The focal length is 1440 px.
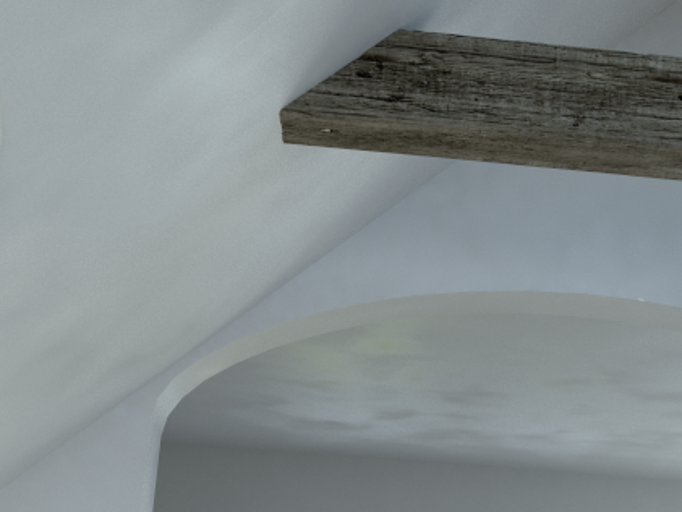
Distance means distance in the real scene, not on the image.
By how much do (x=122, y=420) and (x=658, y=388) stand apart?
345 centimetres

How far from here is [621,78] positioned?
11.0ft

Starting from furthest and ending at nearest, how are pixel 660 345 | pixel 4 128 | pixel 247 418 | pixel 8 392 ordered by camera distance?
pixel 247 418, pixel 660 345, pixel 8 392, pixel 4 128

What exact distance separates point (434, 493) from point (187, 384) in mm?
5133

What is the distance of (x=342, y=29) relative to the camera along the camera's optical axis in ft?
10.4

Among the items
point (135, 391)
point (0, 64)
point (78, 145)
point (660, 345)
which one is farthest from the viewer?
point (660, 345)

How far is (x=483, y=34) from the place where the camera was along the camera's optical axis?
3.80 m

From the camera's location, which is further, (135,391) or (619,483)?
(619,483)

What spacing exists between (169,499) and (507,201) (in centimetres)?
542

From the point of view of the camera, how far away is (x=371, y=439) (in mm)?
8887

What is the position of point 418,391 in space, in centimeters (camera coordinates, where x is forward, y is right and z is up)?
(749, 40, -71)

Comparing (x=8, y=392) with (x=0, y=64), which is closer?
(x=0, y=64)

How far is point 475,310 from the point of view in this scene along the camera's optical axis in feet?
15.4

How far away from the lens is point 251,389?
7765mm

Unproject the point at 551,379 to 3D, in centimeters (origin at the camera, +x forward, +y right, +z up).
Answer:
(702, 104, -61)

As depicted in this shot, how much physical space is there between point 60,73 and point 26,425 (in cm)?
166

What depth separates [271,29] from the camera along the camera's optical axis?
9.65ft

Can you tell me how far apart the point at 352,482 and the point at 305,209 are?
18.6 ft

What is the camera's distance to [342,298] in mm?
4482

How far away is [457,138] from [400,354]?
3.48 m

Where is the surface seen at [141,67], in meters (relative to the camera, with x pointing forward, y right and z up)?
(2.72, -0.36, 0.34)

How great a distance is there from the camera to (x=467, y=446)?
886 centimetres

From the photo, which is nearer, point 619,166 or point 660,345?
point 619,166
